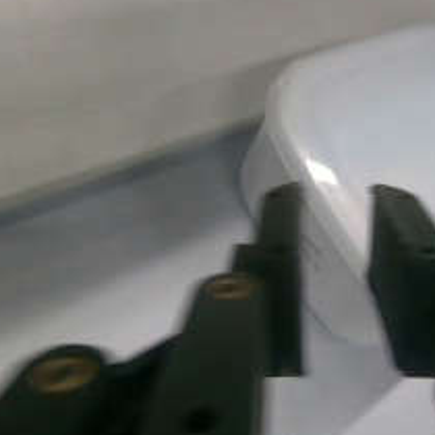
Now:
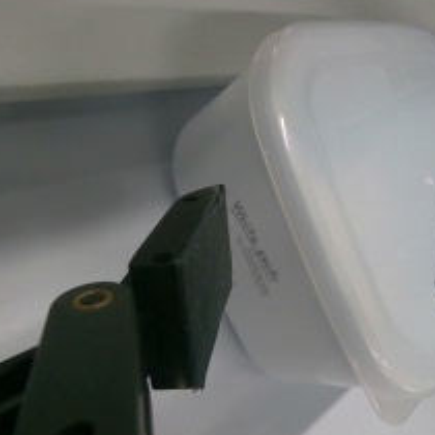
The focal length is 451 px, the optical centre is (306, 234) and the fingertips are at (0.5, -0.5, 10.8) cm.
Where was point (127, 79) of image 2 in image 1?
[194, 134]
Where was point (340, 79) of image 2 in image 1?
[343, 93]
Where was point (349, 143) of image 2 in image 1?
[359, 140]
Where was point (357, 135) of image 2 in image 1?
[367, 132]
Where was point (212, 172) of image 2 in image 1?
[266, 186]
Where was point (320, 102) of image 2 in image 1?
[325, 116]
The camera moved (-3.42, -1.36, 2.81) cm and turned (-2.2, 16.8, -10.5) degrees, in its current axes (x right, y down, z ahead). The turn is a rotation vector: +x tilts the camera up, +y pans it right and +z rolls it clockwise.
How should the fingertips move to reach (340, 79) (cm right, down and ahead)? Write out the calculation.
In image 1: (343, 93)
Lens distortion: small
Corrected for the turn = (343, 93) rotated by (2.2, -16.8, 10.5) degrees = (237, 69)
Parallax in x = 237 − 340 = -103 px
Pixels from centre = 237 − 306 = -69 px
Depth = (focal length × move right − pixels from centre × move ahead) / parallax = (451 × (-3.42) − (-69) × 2.81) / (-103) = (-1542.42 − (-193.89)) / (-103) = -1348.53 / (-103) = 13.1 cm
Right of the camera = (x − centre x) × depth / focal length = (340 − 306) × 13.1 / 451 = 1.0 cm
Down from the camera = (y − centre y) × depth / focal length = (79 − 234) × 13.1 / 451 = -4.5 cm
From the fingertips = (right, down, depth) − fingertips = (1.0, -4.5, 13.1) − (0.5, -0.5, 10.8) = (0.5, -4.0, 2.3) cm
Would the fingertips close on that exact spot? no
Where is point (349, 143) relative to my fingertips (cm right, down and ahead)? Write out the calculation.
In image 1: (359, 140)
Lens distortion: small
Corrected for the turn = (359, 140) rotated by (2.2, -16.8, 10.5) degrees = (245, 121)
Parallax in x = 245 − 349 = -104 px
Pixels from centre = 245 − 306 = -61 px
Depth = (focal length × move right − pixels from centre × move ahead) / parallax = (451 × (-3.42) − (-61) × 2.81) / (-104) = (-1542.42 − (-171.41)) / (-104) = -1371.01 / (-104) = 13.2 cm
Right of the camera = (x − centre x) × depth / focal length = (349 − 306) × 13.2 / 451 = 1.3 cm
Down from the camera = (y − centre y) × depth / focal length = (143 − 234) × 13.2 / 451 = -2.7 cm
From the fingertips = (right, down, depth) − fingertips = (1.3, -2.7, 13.2) − (0.5, -0.5, 10.8) = (0.8, -2.2, 2.4) cm
Would the fingertips close on that exact spot? no
